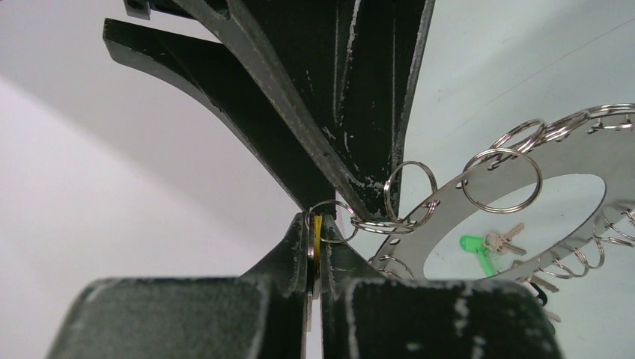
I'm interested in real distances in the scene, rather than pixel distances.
Between pixel x=338, y=307 and pixel x=188, y=188, the distance is 26 inches.
In this image, the depth of pixel x=102, y=106 is roughly 24 inches.
Behind pixel x=376, y=143, at a greater camera distance, sits pixel x=583, y=296, by 9 inches.
The 3D distance between pixel x=583, y=296 and pixel x=376, y=143 comes to 14 inches.
The range from the camera to pixel x=33, y=45 is 23 inches.
The distance between the lens and pixel x=188, y=188 is 25 inches.
Relative to the camera, pixel x=500, y=111 sits at a depth of 16 inches.
